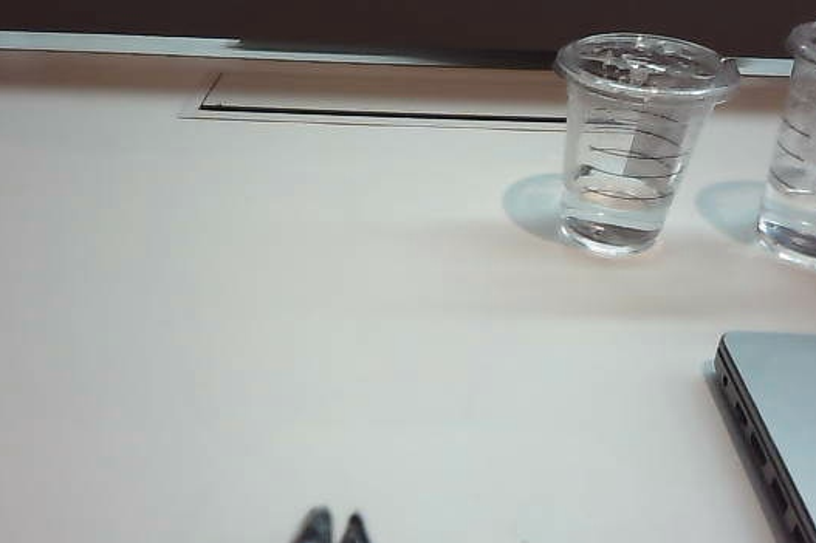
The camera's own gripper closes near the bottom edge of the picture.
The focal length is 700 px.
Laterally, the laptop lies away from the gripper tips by 176 millimetres right.
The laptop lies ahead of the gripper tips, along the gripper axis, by 169 millimetres.
